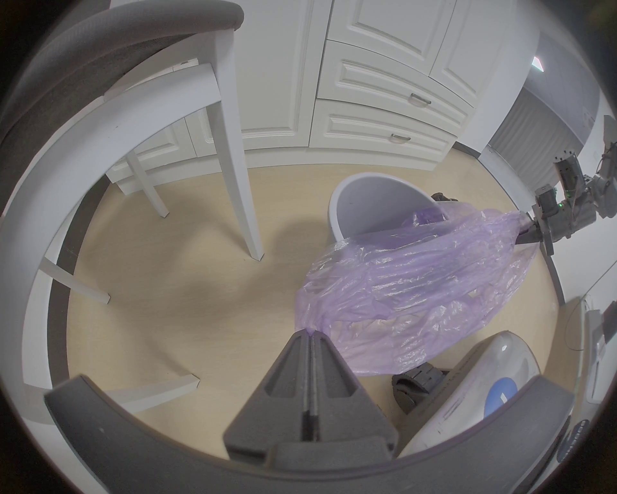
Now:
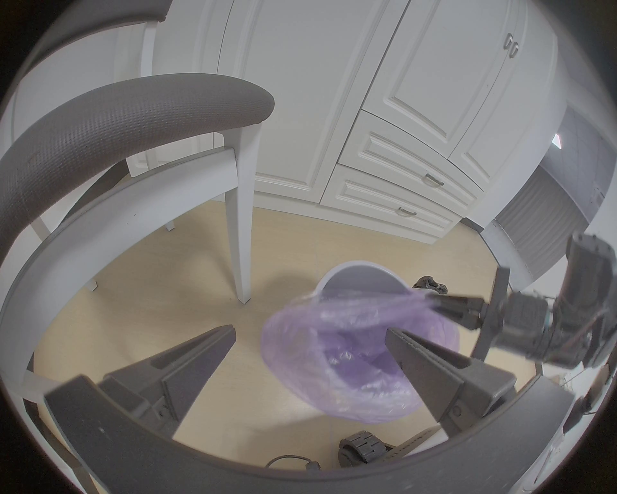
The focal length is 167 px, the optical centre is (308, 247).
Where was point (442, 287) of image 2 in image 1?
[454, 200]
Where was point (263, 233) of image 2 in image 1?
[259, 190]
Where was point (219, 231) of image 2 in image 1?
[214, 200]
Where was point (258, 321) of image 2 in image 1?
[278, 274]
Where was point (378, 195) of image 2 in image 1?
[367, 124]
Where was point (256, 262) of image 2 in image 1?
[260, 218]
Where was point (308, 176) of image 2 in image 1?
[290, 119]
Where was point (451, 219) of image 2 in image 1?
[446, 140]
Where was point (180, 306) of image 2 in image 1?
[195, 283]
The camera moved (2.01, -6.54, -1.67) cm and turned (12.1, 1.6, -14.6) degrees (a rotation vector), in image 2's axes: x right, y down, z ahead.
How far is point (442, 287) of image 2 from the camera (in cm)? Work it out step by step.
Same point in image 1: (454, 200)
Lens distortion: too large to triangulate
Depth ≈ 44.1 cm
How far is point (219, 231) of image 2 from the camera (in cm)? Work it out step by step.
Same point in image 1: (214, 200)
Lens distortion: too large to triangulate
Depth ≈ 53.2 cm
